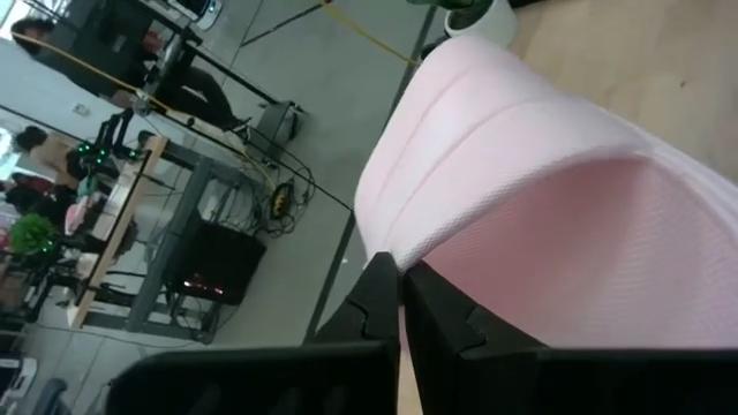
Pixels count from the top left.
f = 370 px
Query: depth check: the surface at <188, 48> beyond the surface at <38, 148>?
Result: Nope
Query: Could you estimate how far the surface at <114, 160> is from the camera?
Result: ~8.0 ft
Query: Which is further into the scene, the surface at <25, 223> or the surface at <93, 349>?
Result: The surface at <93, 349>
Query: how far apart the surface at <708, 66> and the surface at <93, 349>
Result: ~16.4 ft
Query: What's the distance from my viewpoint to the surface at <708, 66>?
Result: ~1.3 ft
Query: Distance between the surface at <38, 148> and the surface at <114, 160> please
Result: ~5.3 ft
